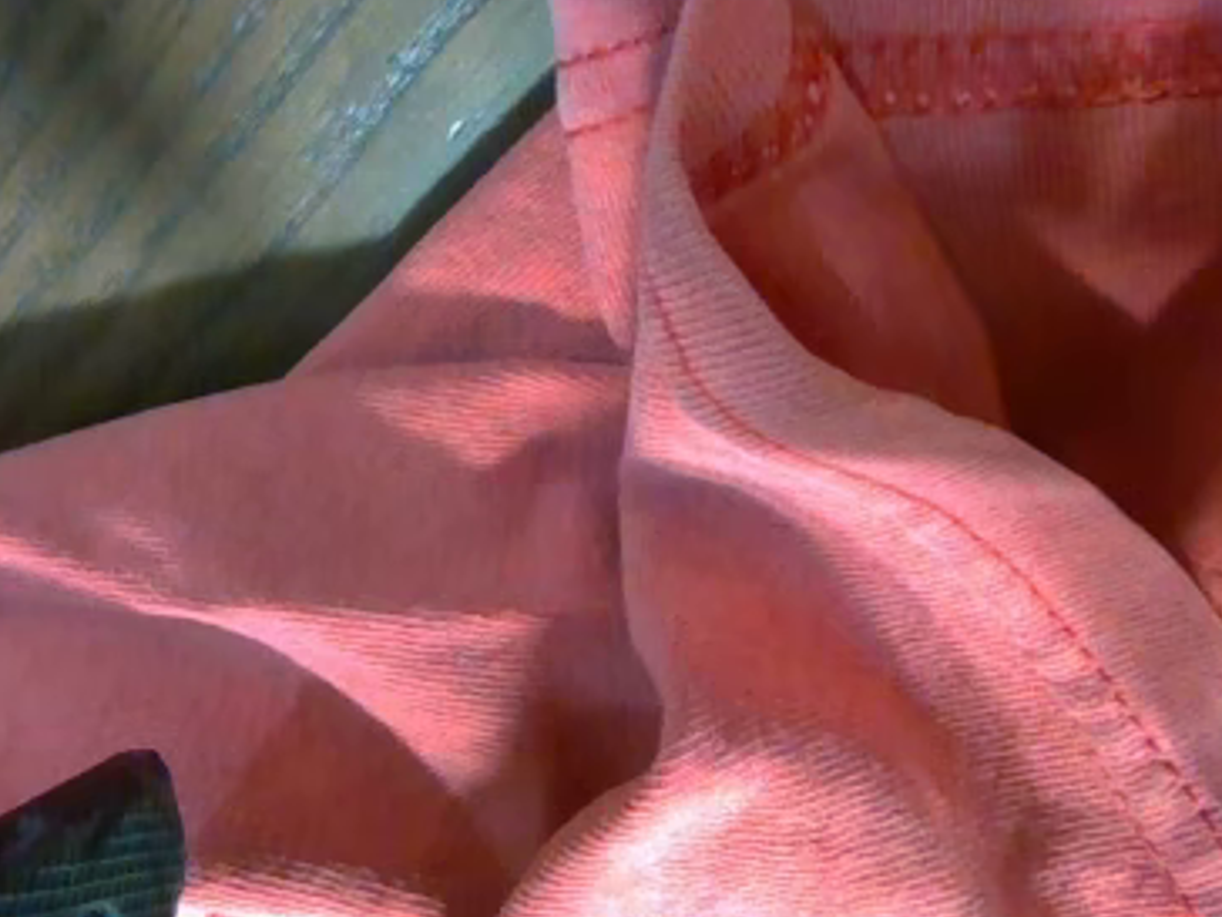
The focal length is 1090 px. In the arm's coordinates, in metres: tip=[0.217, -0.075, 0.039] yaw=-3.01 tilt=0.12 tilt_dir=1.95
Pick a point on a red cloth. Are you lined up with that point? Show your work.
Red cloth: pixel (1099, 303)
Going straight down, the gripper lands at: (700, 712)
Offset right in the image ≈ 0.044 m
Offset up in the image ≈ 0.030 m
Image right, in the arm's axes = (cos(yaw), sin(yaw)) = (cos(-3.01), sin(-3.01)) = (-0.991, -0.131)
Image up, in the arm's axes = (-sin(yaw), cos(yaw)) = (0.131, -0.991)
Move = offset right · image right + offset up · image up = 0.044 · (-0.991, -0.131) + 0.030 · (0.131, -0.991) = (-0.040, -0.035) m
New position = tip + move = (0.217, -0.075) + (-0.040, -0.035) = (0.177, -0.110) m
Distance to move = √((-0.040)² + (-0.035)²) = 0.053 m
Lined up (within 0.02 m)? 0.053 ≥ 0.02, so no
